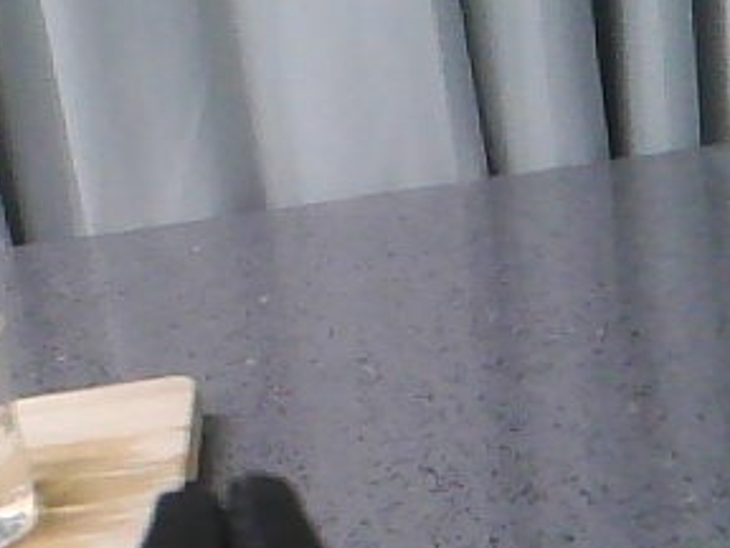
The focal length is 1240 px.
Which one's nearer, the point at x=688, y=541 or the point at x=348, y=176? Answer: The point at x=688, y=541.
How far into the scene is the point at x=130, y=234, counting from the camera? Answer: 746 millimeters.
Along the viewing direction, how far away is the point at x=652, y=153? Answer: 754 millimeters.
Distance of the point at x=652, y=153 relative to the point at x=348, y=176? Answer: 179 millimeters.
